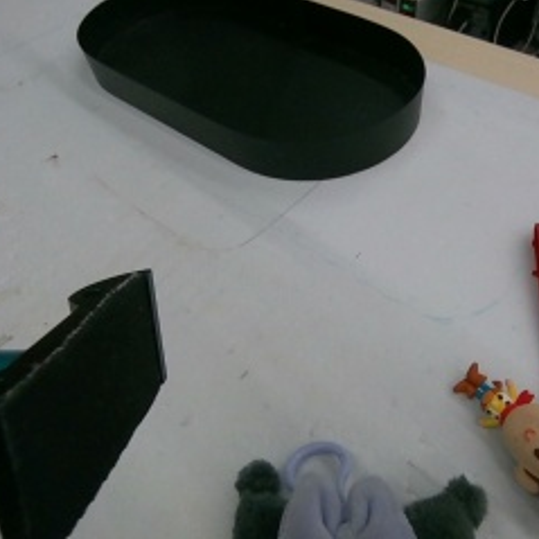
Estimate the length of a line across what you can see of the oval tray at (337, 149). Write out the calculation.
Actual size ≈ 23.9 cm
Opposite edges: (104, 89), (422, 89)
Size in pixels = 422 − 104 = 318 px
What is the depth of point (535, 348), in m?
0.231
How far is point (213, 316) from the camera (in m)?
0.250
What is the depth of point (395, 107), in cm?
34.7
